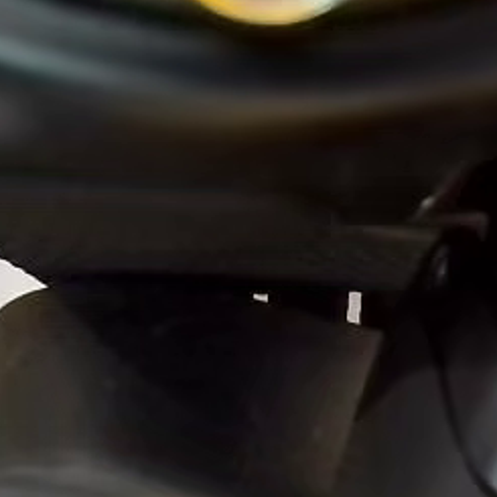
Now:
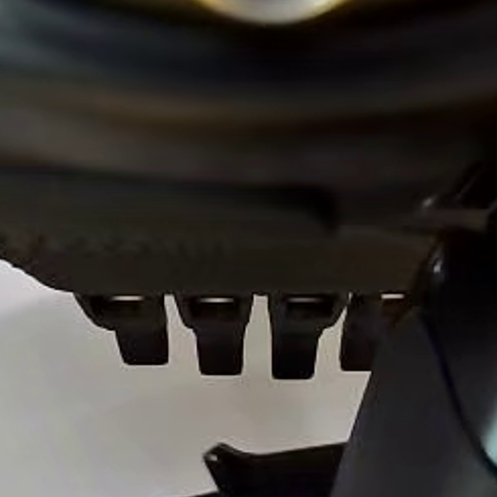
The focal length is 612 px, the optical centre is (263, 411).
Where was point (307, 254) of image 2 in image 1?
on the gripper
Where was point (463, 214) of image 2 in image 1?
on the gripper
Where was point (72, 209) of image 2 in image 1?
on the gripper
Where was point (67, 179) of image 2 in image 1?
on the gripper
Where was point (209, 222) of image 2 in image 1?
on the gripper
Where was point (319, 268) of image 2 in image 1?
on the gripper
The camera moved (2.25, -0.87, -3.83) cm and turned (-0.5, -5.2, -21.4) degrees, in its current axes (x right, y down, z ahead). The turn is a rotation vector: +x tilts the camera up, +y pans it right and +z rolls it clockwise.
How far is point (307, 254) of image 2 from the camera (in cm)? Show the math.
Same point in image 1: it moves with the camera, so can't triangulate
Depth ≈ 7.9 cm
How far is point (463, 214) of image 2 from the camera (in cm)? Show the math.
Same point in image 1: it moves with the camera, so can't triangulate
Depth ≈ 6.1 cm
